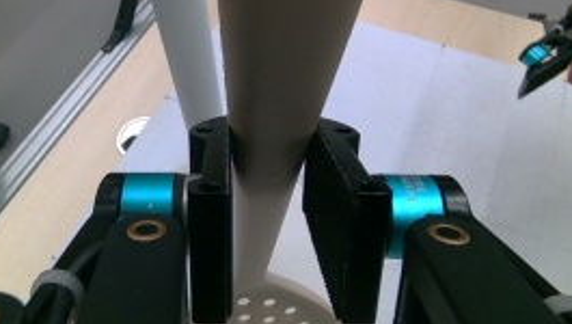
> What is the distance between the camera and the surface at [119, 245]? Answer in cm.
6.5 centimeters.
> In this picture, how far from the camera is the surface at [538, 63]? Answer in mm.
The camera is 325 millimeters from the surface at [538, 63].
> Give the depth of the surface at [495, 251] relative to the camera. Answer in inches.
The surface at [495, 251] sits about 2.8 inches away.
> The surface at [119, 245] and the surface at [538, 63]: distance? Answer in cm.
About 33.0 centimeters apart.
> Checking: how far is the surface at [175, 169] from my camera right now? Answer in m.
Its depth is about 0.455 meters.
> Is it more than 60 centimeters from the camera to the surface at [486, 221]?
Nope.
